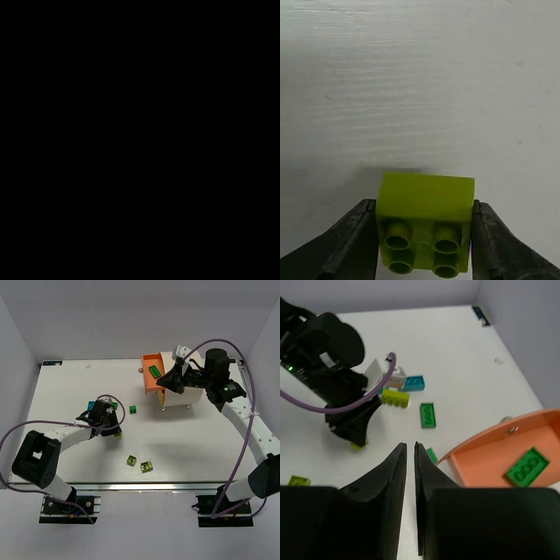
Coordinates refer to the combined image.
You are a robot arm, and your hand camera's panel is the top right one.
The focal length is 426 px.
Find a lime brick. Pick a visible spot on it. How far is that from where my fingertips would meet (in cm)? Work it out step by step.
Where the fingertips would meet: at (425, 211), depth ≈ 14.9 cm
Lime brick: at (425, 226), depth ≈ 13.7 cm
Forward = object depth - fingertip depth = 13.7 - 14.9 = -1.2 cm
Right of the fingertips ≈ 0.0 cm
Down from the fingertips ≈ 0.3 cm
Distance = √(forward² + right² + down²) = √((-1.2)² + 0.0² + 0.3²) = 1.2 cm
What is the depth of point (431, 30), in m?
0.156
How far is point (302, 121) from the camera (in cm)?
15.0
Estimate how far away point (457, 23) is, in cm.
15.9
